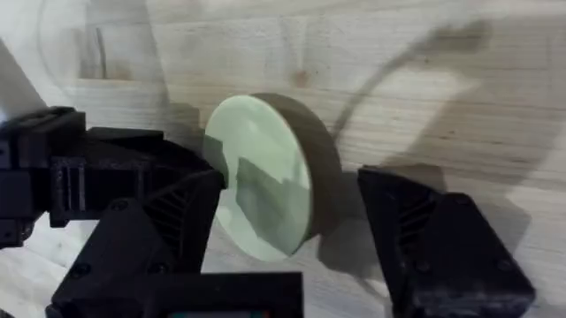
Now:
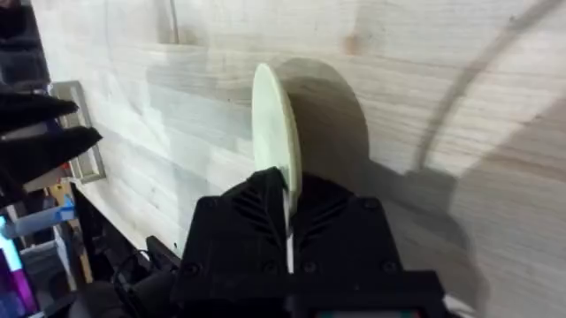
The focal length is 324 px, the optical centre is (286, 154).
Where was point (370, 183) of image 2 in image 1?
[322, 201]
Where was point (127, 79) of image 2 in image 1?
hidden
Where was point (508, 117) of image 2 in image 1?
[431, 134]
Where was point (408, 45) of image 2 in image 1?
[349, 80]
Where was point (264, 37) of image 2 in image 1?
[211, 73]
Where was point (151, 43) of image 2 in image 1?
[69, 78]
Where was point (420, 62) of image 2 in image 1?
[360, 93]
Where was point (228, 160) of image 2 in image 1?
hidden
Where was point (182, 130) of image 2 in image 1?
hidden
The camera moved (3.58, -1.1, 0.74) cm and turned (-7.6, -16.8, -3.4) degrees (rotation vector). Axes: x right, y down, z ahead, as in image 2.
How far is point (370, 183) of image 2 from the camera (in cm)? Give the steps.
In image 1: (322, 201)
Lens distortion: small
Without the rotation = (322, 201) rotated by (7.6, 16.8, 3.4) degrees = (422, 165)
Disparity in x = 422 - 370 = 52 px
Pixels from centre = 422 - 286 = 136 px
Depth = (focal length * move right - pixels from centre * move ahead) / disparity = (324 * 3.58 - 136 * 0.74) / 52 = (1159.92 - 100.64) / 52 = 1059.28 / 52 = 20.4 cm
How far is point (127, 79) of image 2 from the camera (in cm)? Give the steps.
In image 1: hidden, so can't triangulate
Depth: about 42.3 cm
